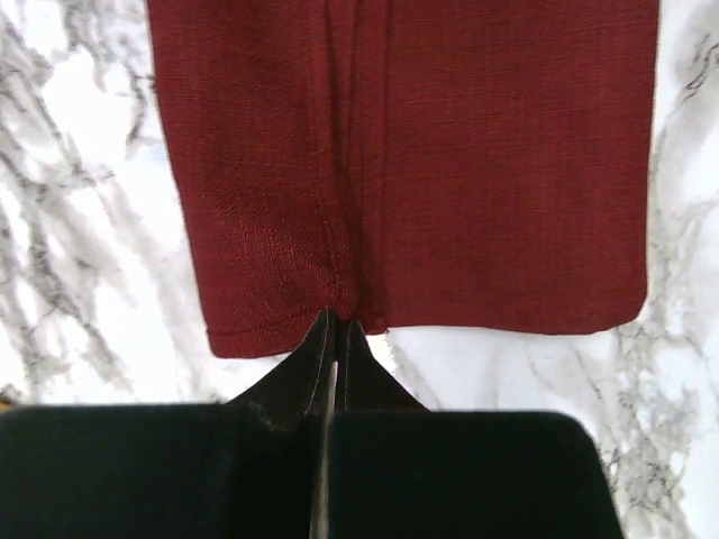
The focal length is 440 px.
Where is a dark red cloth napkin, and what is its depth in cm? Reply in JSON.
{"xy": [396, 163], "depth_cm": 17.0}
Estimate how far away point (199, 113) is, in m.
0.161
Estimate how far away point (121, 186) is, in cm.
18.4
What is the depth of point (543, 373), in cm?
19.6
